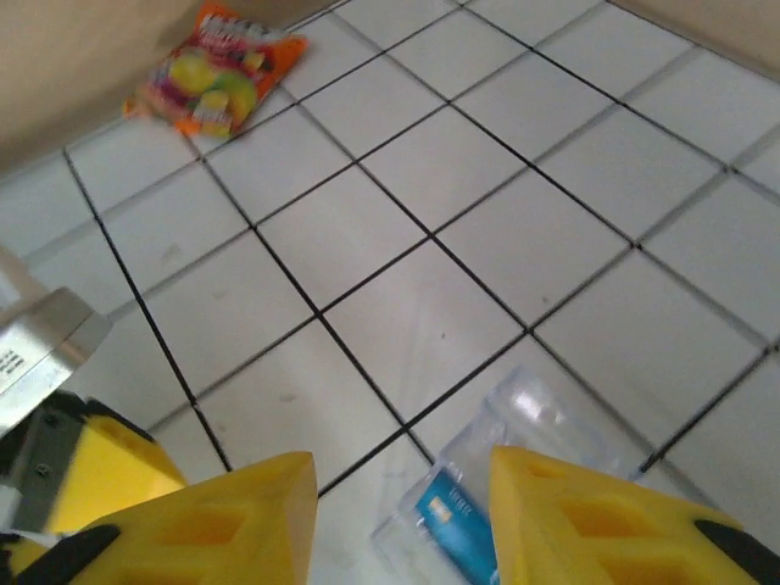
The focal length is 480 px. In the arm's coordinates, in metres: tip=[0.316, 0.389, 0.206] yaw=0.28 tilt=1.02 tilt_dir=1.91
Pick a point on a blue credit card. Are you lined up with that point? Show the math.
Blue credit card: pixel (456, 523)
Where the gripper would land if it went straight down: (433, 543)
Gap right in the picture ~ 0.011 m
Gap up in the picture ~ 0.007 m
Picture right, in the arm's axes = (cos(yaw), sin(yaw)) = (cos(0.28), sin(0.28)) = (0.961, 0.276)
Picture up, in the arm's axes = (-sin(yaw), cos(yaw)) = (-0.276, 0.961)
Move = gap right * picture right + gap up * picture up = 0.011 * (0.961, 0.276) + 0.007 * (-0.276, 0.961) = (0.009, 0.010) m
Goal = tip + move = (0.316, 0.389) + (0.009, 0.010) = (0.325, 0.399) m
Length of the move = sqrt(0.009**2 + 0.010**2) = 0.013 m
Lined up (within 0.02 m)? 0.013 < 0.02, so yes
